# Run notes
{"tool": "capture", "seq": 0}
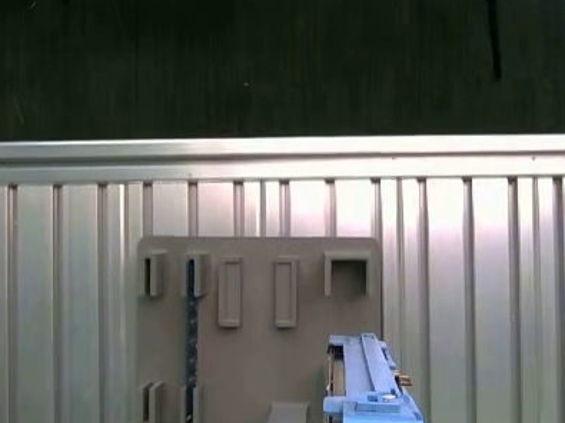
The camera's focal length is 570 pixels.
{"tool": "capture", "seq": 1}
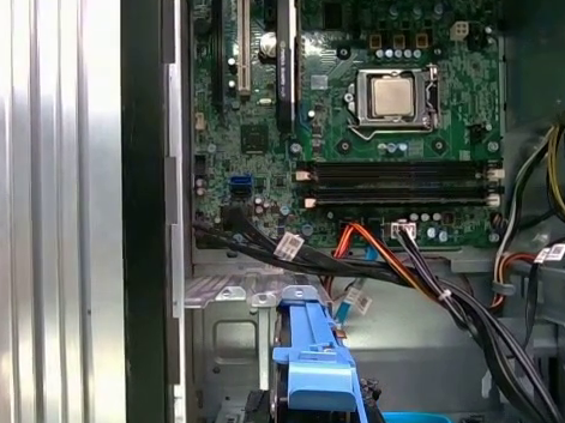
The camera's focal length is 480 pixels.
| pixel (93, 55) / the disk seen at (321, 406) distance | 37 cm |
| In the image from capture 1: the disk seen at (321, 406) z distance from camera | 12 cm |
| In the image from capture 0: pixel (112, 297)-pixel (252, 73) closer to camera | pixel (112, 297) |
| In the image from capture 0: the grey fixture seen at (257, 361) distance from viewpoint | 48 cm |
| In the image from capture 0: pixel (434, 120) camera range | 130 cm |
